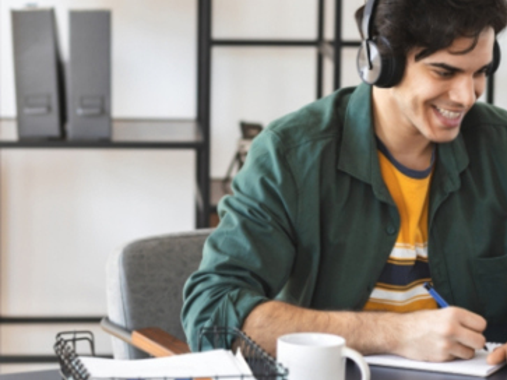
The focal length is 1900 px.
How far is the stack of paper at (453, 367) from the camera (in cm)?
253.3
